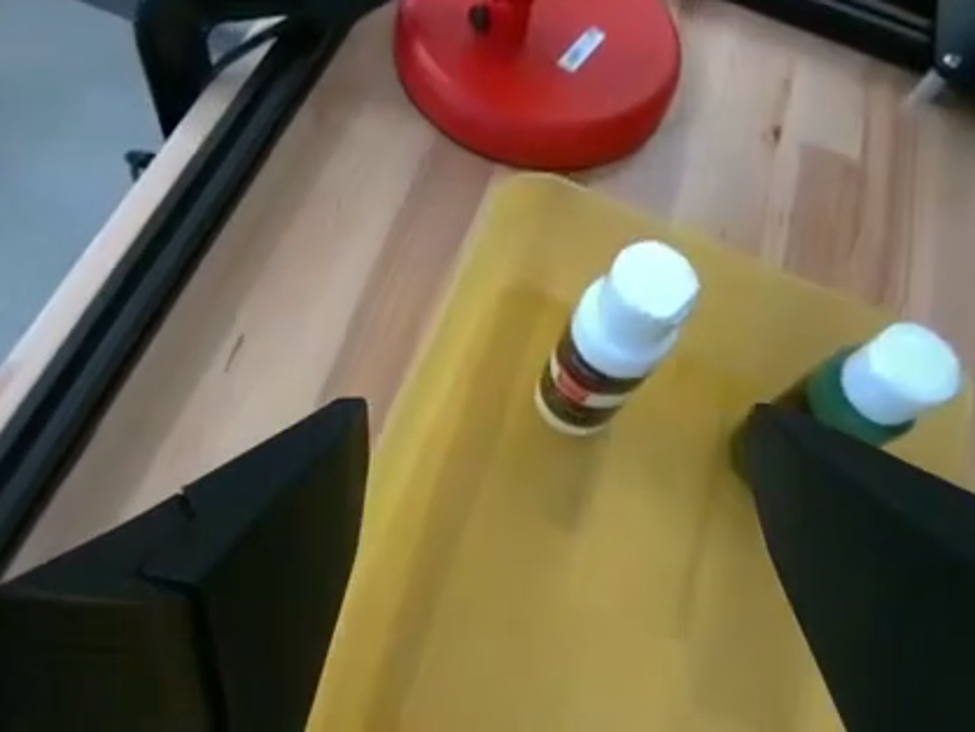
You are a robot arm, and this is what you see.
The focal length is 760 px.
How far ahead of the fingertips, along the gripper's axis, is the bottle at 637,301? Approximately 11.3 centimeters.
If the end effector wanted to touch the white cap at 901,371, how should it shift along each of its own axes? Move the gripper 11.0 centimeters to the right, 3.6 centimeters down and 11.0 centimeters forward.
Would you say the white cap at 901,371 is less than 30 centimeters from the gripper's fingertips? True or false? True
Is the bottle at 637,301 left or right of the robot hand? Confirmed: right.
